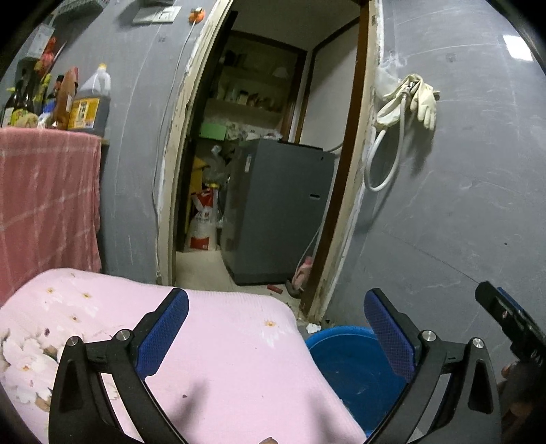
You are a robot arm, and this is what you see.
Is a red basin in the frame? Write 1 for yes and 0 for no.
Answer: 0
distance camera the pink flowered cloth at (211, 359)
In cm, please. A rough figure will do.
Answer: 19
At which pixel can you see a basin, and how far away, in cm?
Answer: (354, 369), 40 centimeters
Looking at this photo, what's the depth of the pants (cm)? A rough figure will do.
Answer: Not in the image.
